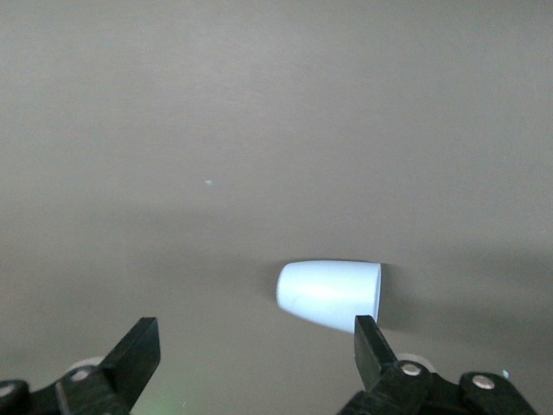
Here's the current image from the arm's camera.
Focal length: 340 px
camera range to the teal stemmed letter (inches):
Not in the image.
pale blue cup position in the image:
x=329, y=295
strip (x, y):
Not visible.
